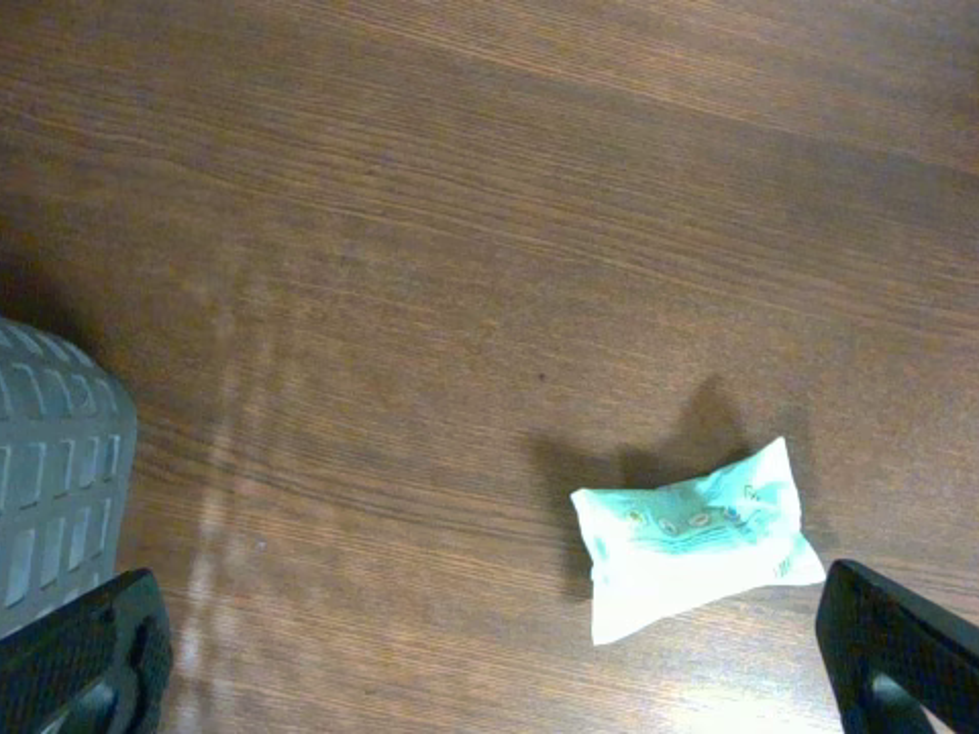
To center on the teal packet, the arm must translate right.
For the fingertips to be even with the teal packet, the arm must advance 7.7 in.
